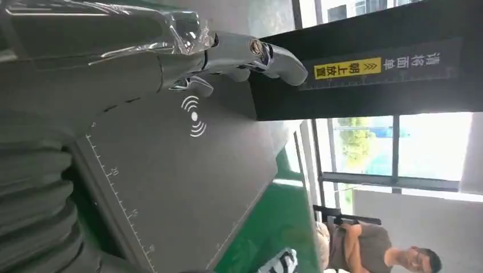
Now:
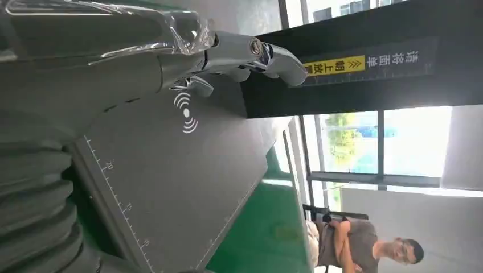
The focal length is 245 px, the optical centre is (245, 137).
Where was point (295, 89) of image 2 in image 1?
[306, 91]
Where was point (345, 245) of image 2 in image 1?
[355, 249]
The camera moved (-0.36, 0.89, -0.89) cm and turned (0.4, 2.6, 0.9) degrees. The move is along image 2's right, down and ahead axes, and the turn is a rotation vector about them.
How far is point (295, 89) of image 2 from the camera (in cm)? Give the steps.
In image 1: (306, 91)
Lens distortion: small
With the camera's turn undone = (306, 91) rotated by (-0.4, -2.6, -0.9) degrees = (294, 92)
Parallax in y = 92 - 89 = 3 px, too small to triangulate
Depth by eye ≈ 43.1 cm
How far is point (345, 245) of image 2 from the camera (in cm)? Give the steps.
In image 1: (355, 249)
Lens distortion: small
With the camera's turn undone = (355, 249) rotated by (-0.4, -2.6, -0.9) degrees = (344, 247)
Parallax in y = 247 - 245 = 2 px, too small to triangulate
Depth by eye ≈ 176.2 cm
